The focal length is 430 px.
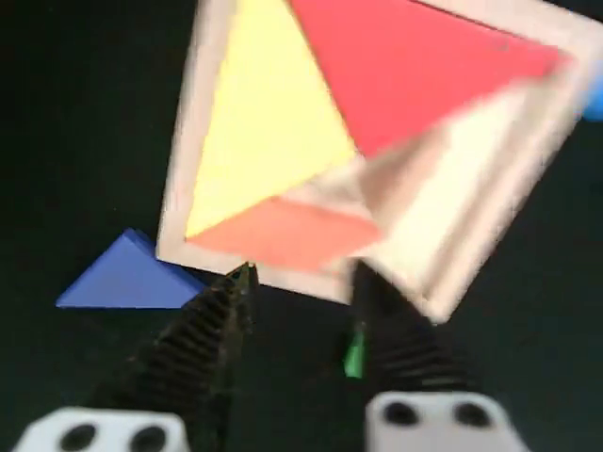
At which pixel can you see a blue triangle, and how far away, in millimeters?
[127, 277], 174 millimeters

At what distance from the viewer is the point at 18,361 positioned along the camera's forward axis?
0.676ft

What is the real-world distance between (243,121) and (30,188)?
90mm

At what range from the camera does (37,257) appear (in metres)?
0.180

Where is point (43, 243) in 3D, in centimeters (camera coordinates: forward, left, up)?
(17.6, 10.3, -1.0)

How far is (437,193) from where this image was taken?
0.166 meters

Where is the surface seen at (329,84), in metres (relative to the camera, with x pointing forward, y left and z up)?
(0.139, -0.011, 0.044)

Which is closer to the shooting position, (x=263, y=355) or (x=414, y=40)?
(x=414, y=40)

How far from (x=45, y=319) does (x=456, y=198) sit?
7.35 inches

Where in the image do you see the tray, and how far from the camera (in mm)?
(180, 180), 154 mm

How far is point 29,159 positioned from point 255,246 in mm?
90

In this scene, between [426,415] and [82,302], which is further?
[82,302]

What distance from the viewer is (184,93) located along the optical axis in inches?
6.02

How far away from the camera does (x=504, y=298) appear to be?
0.672 ft

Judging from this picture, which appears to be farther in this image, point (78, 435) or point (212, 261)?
point (212, 261)

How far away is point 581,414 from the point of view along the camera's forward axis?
9.88 inches

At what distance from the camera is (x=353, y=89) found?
0.140m

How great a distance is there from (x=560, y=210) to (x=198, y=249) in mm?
153

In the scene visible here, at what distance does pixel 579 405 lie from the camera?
24.7 centimetres
